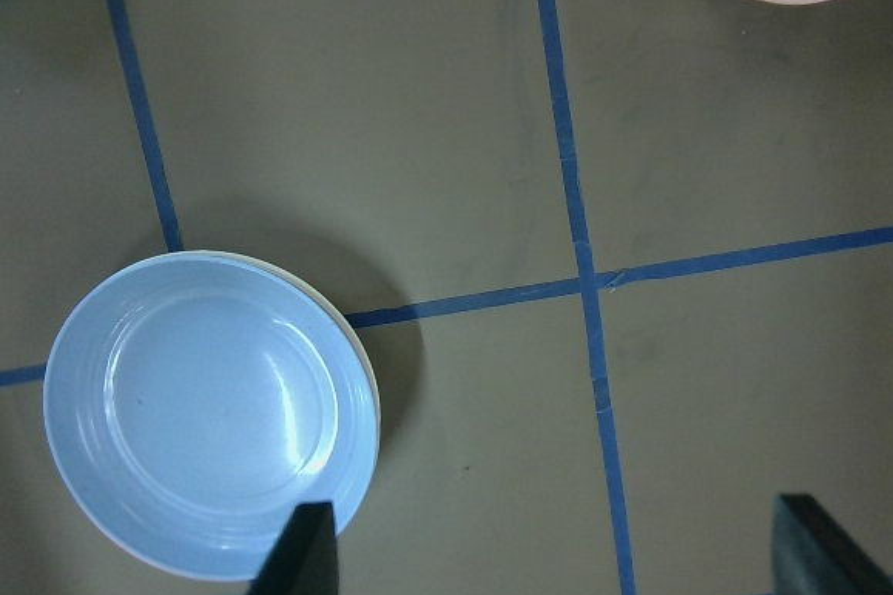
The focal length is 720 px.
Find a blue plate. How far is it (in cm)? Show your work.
Pixel: (210, 390)
Opposite edges: (67, 486), (354, 335)
Apparent size = √((354 - 67)² + (486 - 335)²) = 324 px
Physical size ≈ 20.2 cm
Distance from the camera = focal length × physical size / apparent size = 720 × 20.2 / 324 = 44.9 cm
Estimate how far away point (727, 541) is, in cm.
47.6
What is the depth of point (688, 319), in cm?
44.6
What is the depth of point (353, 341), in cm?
42.3
